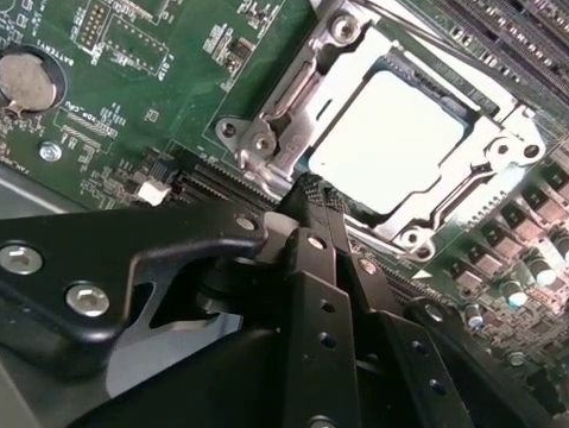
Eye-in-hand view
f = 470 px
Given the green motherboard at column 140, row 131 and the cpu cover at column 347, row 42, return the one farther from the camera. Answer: the green motherboard
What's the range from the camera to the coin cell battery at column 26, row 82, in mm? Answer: 159 millimeters
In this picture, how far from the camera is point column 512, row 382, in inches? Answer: 4.0 inches
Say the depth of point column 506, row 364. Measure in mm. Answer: 230 millimeters
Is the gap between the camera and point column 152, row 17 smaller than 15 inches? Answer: yes
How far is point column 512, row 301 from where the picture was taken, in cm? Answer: 19.7 centimeters
